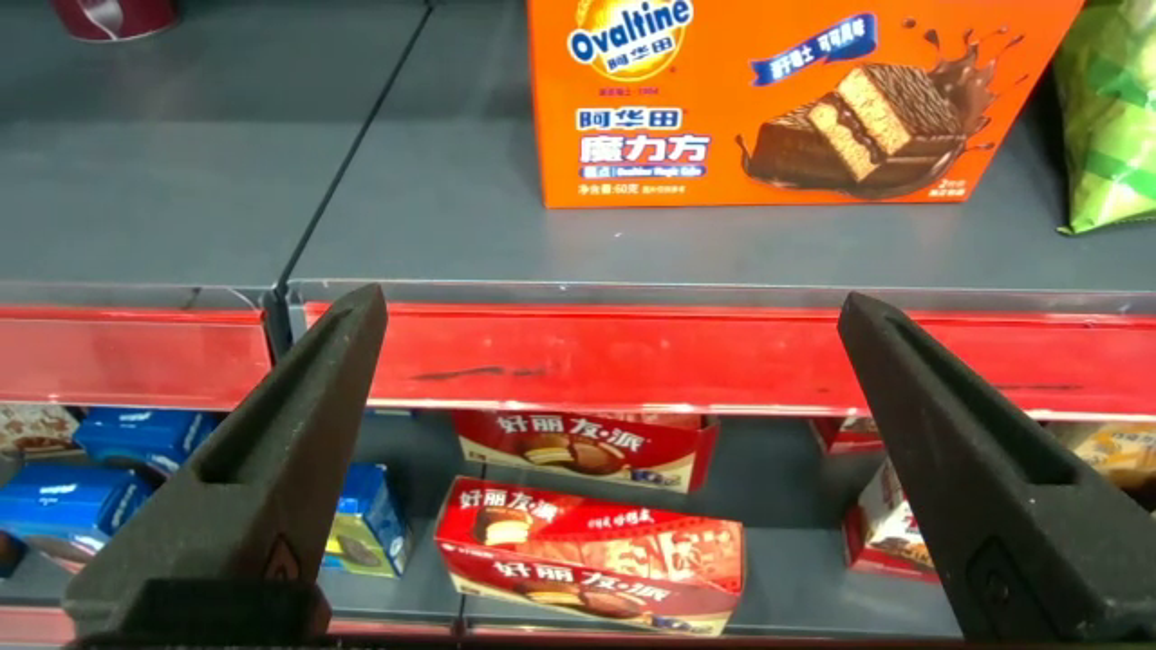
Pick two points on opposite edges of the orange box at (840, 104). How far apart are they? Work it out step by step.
Physical size ≈ 17.6 cm
Opposite edges: (535, 104), (1023, 104)
Apparent size = 1023 - 535 = 488 px
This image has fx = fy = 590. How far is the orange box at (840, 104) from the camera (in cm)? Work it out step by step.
Distance from the camera = focal length * physical size / apparent size = 590 * 17.6 / 488 = 21.3 cm
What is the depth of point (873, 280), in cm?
21.7
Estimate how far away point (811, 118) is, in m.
0.218
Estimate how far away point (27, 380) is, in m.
0.233
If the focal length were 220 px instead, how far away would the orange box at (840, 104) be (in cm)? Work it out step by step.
Distance from the camera = focal length * physical size / apparent size = 220 * 17.6 / 488 = 7.9 cm
